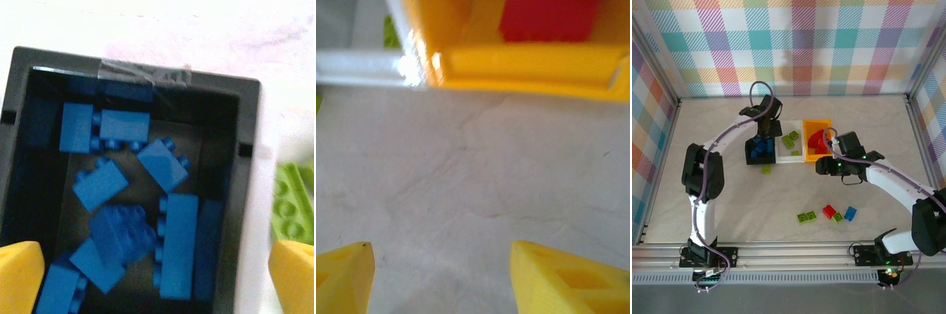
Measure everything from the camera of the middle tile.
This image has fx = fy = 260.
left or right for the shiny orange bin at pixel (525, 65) right
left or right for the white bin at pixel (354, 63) left
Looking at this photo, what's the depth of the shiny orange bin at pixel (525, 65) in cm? approx. 13.8 centimetres
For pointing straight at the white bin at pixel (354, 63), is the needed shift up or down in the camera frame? up
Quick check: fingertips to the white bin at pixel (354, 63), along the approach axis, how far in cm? approx. 13.5 centimetres
